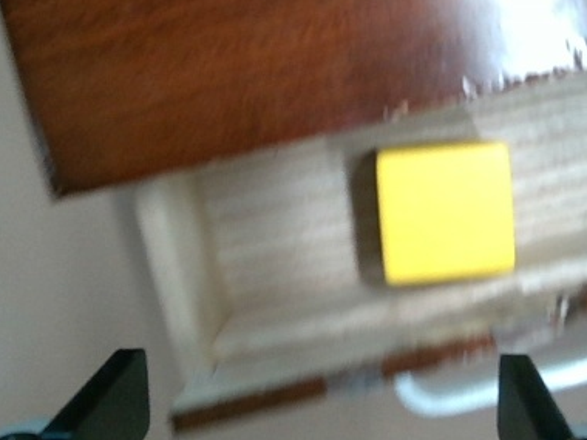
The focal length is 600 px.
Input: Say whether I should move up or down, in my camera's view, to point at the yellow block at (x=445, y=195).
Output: Up.
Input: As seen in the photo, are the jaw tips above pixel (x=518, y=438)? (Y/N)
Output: Y.
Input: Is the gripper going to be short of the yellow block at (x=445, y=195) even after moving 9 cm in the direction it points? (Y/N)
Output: N.
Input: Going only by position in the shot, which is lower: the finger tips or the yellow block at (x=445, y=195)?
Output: The finger tips.
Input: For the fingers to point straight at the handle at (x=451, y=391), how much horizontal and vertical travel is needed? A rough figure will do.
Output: Right 5 cm, then down 5 cm.
